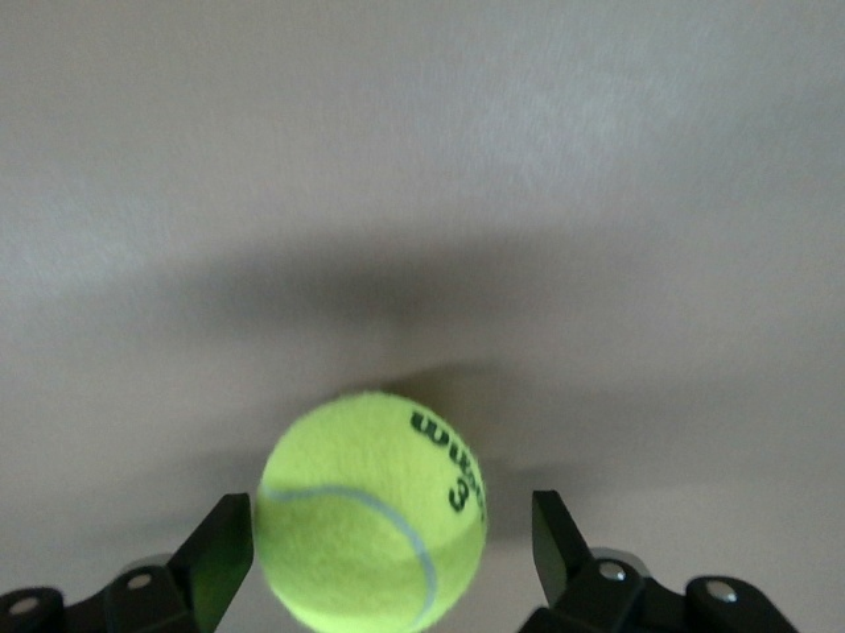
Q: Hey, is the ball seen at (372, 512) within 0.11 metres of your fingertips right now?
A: yes
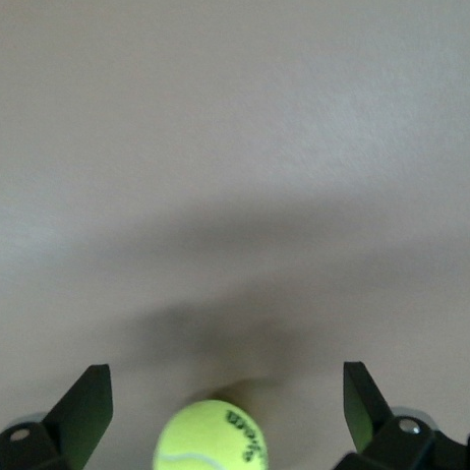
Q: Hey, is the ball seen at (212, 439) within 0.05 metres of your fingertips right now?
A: no
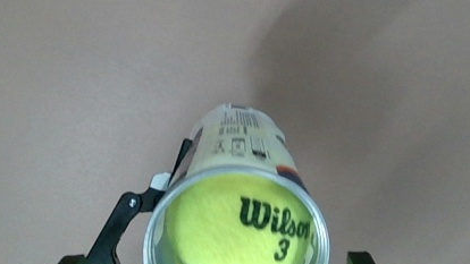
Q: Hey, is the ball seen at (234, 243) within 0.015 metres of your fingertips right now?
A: no
